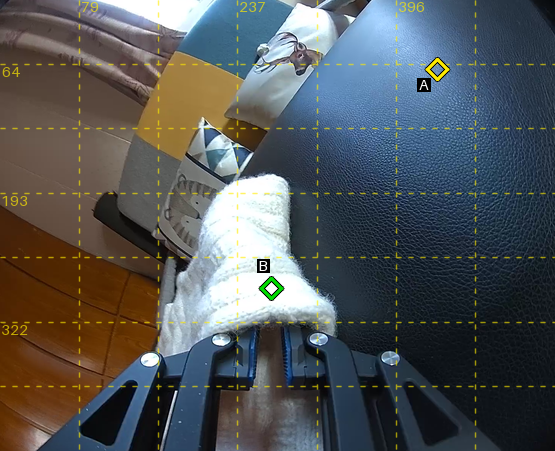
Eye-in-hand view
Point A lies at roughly 10.4 cm from the camera.
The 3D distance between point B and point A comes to 17.4 cm.
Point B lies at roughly 10.3 cm from the camera.
